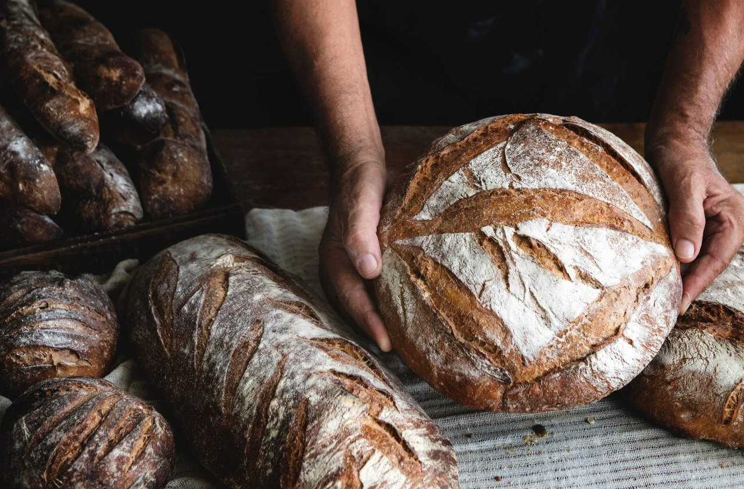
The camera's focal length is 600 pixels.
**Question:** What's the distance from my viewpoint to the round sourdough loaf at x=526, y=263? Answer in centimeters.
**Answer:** 52.9 centimeters

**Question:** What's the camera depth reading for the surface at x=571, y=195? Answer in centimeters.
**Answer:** 55.6 centimeters

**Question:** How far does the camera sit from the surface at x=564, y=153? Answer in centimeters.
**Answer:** 58.1 centimeters

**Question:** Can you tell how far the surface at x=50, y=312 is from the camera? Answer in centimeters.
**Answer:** 58.4 centimeters

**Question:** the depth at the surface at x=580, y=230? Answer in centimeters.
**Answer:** 54.1 centimeters

